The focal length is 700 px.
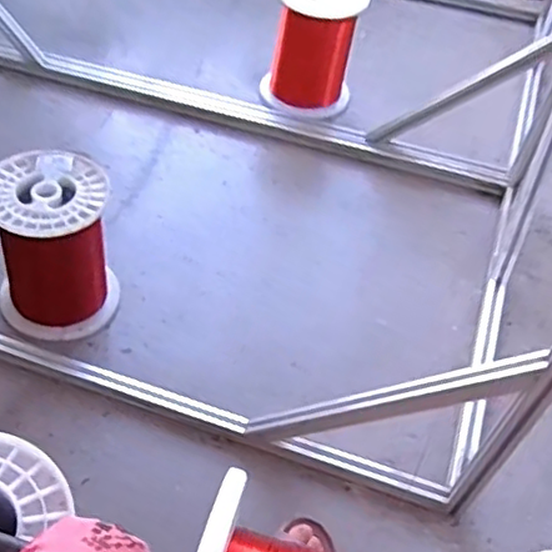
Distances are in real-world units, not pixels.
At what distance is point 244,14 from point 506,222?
3.245 feet

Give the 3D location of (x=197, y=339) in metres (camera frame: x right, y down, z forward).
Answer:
(-0.139, 0.114, 1.239)

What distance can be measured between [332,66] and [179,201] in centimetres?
49.4

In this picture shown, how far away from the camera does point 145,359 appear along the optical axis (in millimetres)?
1167

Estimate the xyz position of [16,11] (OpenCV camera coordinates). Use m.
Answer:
(-0.645, -0.636, 1.810)

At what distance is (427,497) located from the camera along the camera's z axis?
103.6cm

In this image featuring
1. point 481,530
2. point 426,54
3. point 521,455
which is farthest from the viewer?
point 426,54

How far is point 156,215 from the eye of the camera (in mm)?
1442

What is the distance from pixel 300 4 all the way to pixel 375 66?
0.297 m

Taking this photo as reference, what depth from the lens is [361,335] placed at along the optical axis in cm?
128.4

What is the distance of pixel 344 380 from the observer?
1194 mm

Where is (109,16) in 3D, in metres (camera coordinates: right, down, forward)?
(-0.444, -0.657, 1.948)

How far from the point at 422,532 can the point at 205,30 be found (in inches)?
57.26

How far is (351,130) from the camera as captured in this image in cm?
168.0

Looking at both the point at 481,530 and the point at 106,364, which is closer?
the point at 481,530

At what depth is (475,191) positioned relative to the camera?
5.378 ft

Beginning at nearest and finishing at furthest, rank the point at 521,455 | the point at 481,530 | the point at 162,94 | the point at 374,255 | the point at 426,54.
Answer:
the point at 481,530 → the point at 521,455 → the point at 374,255 → the point at 162,94 → the point at 426,54

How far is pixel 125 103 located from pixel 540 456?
1132 millimetres

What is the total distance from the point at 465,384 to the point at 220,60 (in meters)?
1.277

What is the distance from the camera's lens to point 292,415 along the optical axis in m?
1.025

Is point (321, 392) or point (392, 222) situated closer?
point (321, 392)

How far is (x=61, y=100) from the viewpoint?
1.640m
